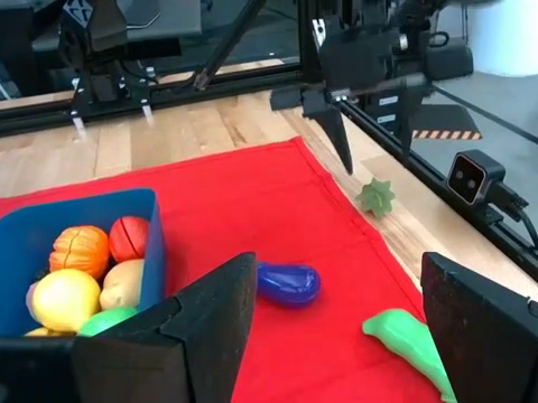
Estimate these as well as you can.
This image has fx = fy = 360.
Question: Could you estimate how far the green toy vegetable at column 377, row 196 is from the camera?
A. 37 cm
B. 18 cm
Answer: A. 37 cm

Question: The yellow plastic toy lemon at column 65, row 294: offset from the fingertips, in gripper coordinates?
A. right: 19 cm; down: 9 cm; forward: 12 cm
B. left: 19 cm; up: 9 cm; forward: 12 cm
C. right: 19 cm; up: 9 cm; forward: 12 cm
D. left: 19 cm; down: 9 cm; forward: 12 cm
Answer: D. left: 19 cm; down: 9 cm; forward: 12 cm

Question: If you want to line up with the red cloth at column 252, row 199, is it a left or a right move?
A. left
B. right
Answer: A. left

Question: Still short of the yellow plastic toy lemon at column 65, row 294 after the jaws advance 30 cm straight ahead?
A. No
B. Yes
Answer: A. No

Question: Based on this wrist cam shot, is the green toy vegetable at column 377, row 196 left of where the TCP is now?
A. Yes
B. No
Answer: B. No

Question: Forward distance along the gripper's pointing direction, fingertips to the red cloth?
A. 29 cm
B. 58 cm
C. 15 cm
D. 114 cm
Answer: A. 29 cm

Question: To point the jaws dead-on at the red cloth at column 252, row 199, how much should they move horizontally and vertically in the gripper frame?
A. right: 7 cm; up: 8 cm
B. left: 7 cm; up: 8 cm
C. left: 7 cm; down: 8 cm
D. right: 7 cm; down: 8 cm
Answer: C. left: 7 cm; down: 8 cm

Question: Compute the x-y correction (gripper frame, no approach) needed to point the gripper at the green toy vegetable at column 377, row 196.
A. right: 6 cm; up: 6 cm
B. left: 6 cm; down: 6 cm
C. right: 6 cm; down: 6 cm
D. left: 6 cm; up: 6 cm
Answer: C. right: 6 cm; down: 6 cm

